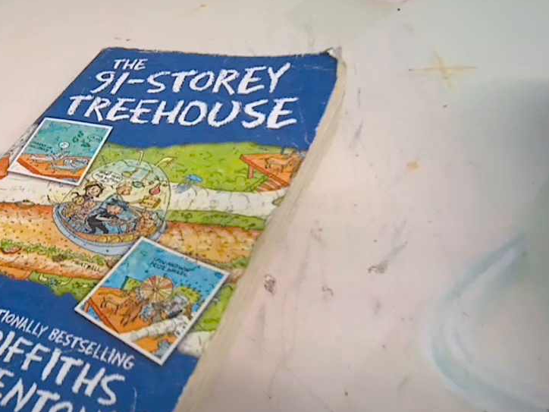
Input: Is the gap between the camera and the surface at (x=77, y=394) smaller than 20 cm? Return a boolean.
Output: true
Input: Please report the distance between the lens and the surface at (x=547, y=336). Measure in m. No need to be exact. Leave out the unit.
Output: 0.22
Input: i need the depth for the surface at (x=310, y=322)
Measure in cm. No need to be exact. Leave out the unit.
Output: 21
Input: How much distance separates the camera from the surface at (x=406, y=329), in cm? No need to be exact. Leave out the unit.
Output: 22
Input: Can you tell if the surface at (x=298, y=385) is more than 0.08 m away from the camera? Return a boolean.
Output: true
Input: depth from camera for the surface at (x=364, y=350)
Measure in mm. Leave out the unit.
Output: 208
